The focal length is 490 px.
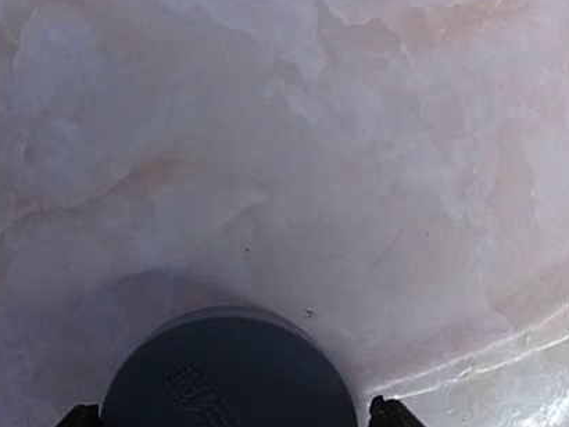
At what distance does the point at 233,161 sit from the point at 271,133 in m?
0.01

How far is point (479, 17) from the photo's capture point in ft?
0.41

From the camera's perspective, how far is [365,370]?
111mm

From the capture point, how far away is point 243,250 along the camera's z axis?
0.11m

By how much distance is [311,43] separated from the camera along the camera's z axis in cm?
11.8

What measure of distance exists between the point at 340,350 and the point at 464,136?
0.06 meters

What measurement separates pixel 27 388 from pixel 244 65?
96 millimetres

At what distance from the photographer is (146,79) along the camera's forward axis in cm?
11.3

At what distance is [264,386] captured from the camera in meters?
0.09

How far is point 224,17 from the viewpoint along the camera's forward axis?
11.7 cm

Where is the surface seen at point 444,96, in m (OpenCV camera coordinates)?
(0.042, -0.030, 0.120)

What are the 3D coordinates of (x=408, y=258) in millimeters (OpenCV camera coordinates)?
(30, 11, 114)

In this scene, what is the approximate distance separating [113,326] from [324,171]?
0.200 ft

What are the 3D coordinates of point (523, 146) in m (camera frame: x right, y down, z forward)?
(0.065, -0.017, 0.121)

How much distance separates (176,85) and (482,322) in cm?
9.5

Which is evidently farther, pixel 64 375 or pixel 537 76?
pixel 537 76

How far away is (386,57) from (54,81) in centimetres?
8.5

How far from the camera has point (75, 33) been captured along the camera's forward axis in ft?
0.37

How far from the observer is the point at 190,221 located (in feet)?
0.36
